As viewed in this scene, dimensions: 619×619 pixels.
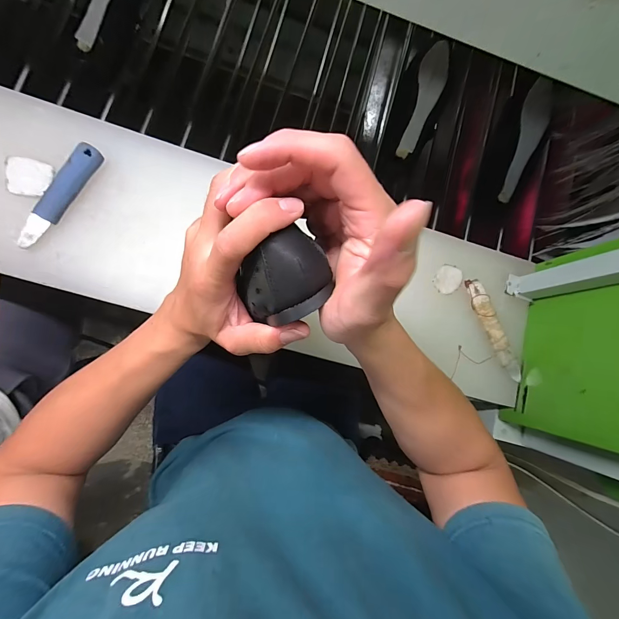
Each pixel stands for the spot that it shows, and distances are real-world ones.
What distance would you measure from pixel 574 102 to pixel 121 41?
72.7cm

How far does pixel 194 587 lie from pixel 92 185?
1.531ft

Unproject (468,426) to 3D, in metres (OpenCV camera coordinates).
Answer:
(0.159, 0.117, 0.323)

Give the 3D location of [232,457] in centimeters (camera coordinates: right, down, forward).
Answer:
(-9.4, 18.0, 39.5)

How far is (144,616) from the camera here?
19.3cm

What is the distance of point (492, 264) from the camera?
1.694 ft

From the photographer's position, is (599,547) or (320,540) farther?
(599,547)

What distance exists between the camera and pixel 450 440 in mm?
307

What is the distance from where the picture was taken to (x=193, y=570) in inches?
8.74

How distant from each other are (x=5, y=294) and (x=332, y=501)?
623 millimetres

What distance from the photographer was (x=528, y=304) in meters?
0.53

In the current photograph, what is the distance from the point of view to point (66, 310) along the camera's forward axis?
653 mm

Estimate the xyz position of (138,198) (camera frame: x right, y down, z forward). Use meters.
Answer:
(-0.237, -0.155, 0.447)

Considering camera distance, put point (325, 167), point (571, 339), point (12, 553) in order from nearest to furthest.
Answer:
point (325, 167) < point (12, 553) < point (571, 339)

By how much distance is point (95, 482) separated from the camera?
1090 millimetres

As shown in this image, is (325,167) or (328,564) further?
(328,564)

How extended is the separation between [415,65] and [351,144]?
1.743 ft

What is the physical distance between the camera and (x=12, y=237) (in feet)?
1.33

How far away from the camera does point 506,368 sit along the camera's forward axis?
0.50m

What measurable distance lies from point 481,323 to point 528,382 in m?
0.11

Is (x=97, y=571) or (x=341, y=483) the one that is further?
(x=341, y=483)

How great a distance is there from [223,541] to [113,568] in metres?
0.08

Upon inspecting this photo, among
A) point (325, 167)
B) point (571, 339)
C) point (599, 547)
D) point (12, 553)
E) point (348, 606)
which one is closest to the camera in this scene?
point (325, 167)
